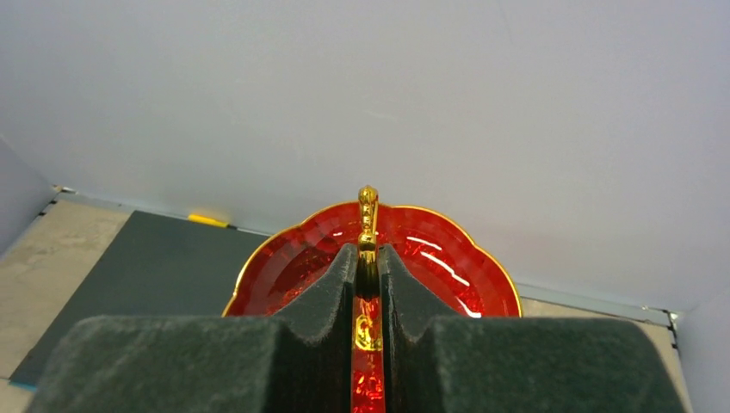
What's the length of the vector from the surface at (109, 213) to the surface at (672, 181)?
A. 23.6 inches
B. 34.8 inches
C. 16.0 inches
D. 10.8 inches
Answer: B
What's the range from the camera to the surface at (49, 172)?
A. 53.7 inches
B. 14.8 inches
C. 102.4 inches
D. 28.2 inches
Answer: D
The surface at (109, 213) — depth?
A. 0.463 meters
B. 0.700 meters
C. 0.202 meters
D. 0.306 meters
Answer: B
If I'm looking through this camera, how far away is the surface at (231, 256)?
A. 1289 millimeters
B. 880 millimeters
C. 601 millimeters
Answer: C
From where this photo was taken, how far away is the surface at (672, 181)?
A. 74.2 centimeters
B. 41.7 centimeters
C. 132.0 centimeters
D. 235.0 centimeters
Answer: B
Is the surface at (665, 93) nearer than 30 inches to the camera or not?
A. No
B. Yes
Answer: B
